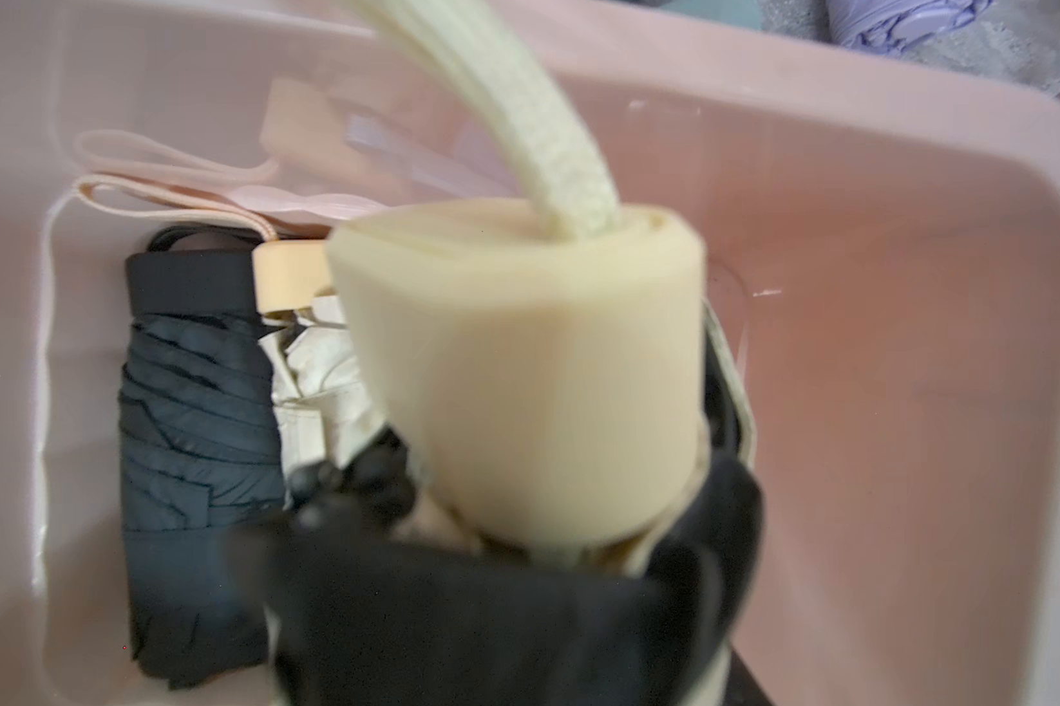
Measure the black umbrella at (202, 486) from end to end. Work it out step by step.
Physical span ≈ 15.0 cm
Edge pixels: (195, 250), (209, 679)
Apparent span = sqrt((209 - 195)^2 + (679 - 250)^2) = 429 px
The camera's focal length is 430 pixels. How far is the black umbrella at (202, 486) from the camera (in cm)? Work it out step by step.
Distance from the camera = focal length * physical span / apparent span = 430 * 15.0 / 429 = 15.0 cm
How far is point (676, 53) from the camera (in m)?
0.074
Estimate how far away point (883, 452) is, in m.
0.126
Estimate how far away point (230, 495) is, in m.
0.155
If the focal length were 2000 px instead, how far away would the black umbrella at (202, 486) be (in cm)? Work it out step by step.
Distance from the camera = focal length * physical span / apparent span = 2000 * 15.0 / 429 = 69.9 cm
